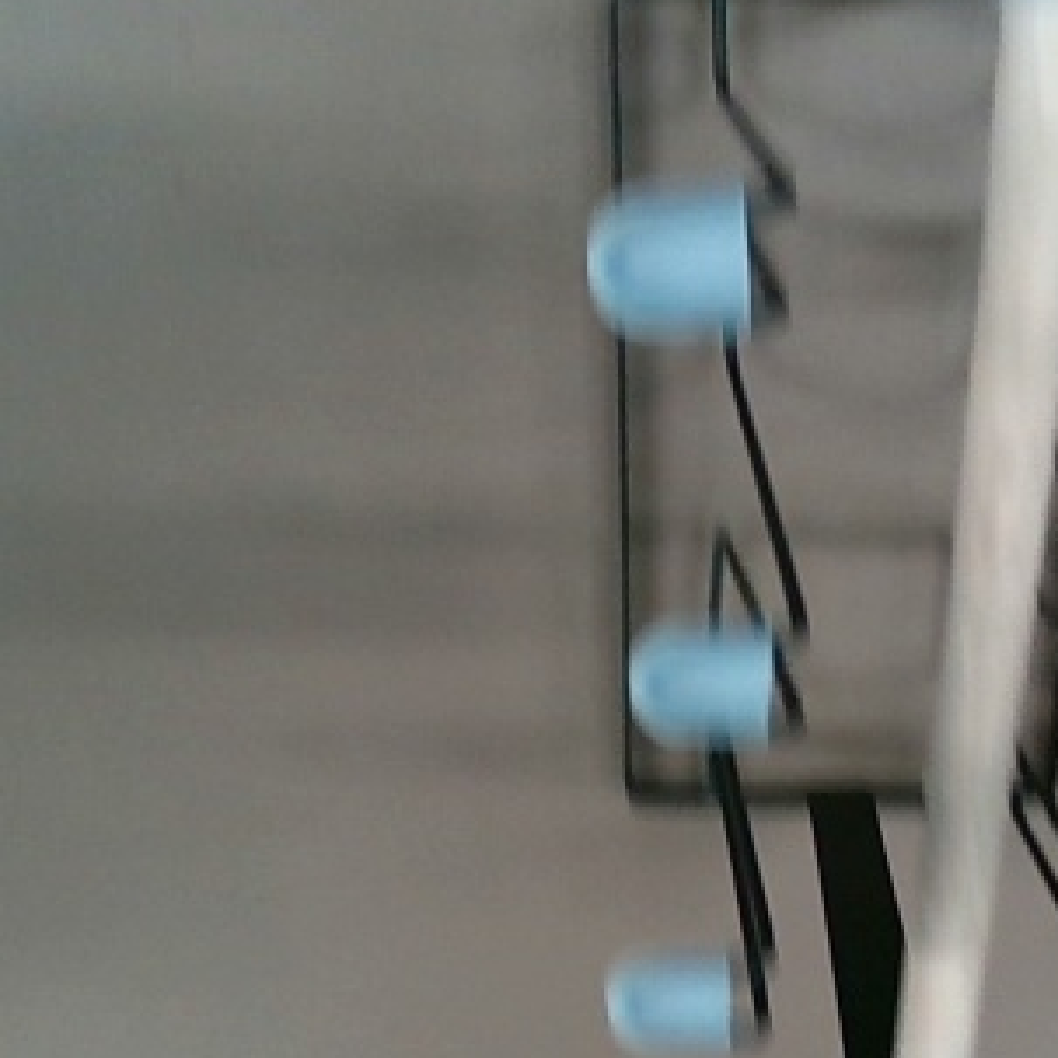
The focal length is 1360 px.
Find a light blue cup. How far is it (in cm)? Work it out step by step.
Position in the image: (672, 249)
Endpoints: (587, 269), (748, 261)
Span in pixels = sqrt((748 - 587)^2 + (269 - 261)^2) = 161 px
Actual span ≈ 2.4 cm
Depth = focal length * actual span / span in pixels = 1360 * 2.4 / 161 = 20.3 cm
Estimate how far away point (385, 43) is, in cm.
32.8
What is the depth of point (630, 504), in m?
0.379
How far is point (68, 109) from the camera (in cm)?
33.3
